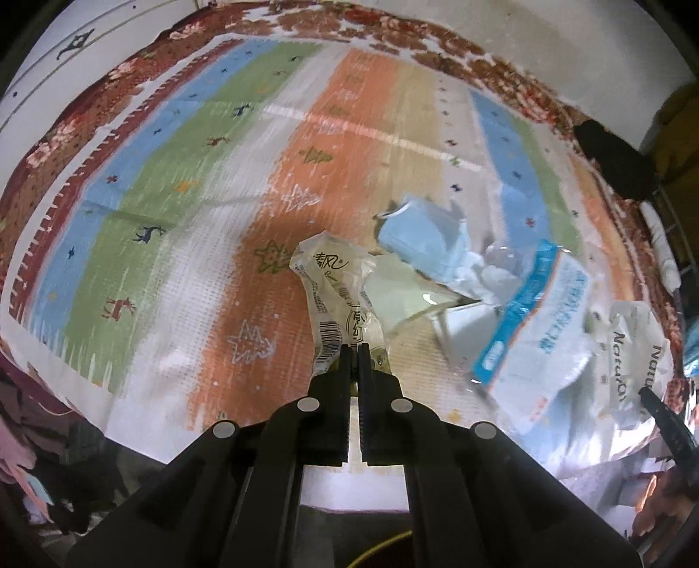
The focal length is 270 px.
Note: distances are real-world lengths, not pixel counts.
Length of the straight line joining pixel 335,478 and pixel 429,278?
around 20.2 centimetres
how far pixel 552,164 from pixel 135,324
around 83.3 centimetres
What is the distance between the camera and pixel 396,187?
around 31.3 centimetres
Q: distance between pixel 396,187 and pixel 260,161?
around 17.1 centimetres
For this image, determine the depth of pixel 429,278.
around 25.2 centimetres
How far does pixel 335,478 lie from the point of view of this shot?
around 18.4 centimetres
